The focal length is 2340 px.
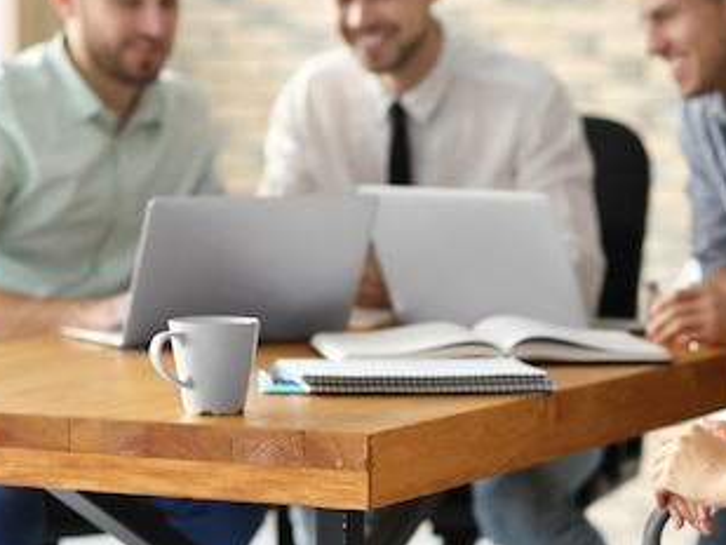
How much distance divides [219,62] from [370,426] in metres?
4.03

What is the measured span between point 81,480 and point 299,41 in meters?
3.88

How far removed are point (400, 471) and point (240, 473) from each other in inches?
5.9

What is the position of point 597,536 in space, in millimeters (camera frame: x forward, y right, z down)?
(3449, 348, 392)

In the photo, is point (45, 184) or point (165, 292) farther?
point (45, 184)

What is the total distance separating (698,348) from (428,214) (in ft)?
1.27

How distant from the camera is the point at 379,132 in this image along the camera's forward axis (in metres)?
3.63

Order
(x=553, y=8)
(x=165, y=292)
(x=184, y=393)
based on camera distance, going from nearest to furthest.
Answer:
(x=184, y=393) → (x=165, y=292) → (x=553, y=8)

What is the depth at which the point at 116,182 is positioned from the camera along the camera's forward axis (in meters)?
3.62

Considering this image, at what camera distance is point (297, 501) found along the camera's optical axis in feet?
7.11

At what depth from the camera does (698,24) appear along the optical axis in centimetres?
352

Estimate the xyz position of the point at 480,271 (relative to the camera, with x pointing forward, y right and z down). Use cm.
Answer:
(301, 15, 0)

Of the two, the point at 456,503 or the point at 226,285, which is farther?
the point at 456,503

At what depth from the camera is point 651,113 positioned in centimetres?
566

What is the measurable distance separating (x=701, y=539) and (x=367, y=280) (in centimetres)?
59

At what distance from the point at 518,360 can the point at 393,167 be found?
1.00 metres

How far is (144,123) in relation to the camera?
367 cm

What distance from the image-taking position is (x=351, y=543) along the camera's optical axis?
7.15ft

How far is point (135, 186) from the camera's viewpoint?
3640mm

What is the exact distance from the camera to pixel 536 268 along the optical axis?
118 inches

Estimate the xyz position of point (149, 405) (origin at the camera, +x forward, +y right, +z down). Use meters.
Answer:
(2.36, -0.21, 0.13)

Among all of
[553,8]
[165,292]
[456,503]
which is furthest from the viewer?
[553,8]

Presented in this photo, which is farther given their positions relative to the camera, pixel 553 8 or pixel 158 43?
pixel 553 8
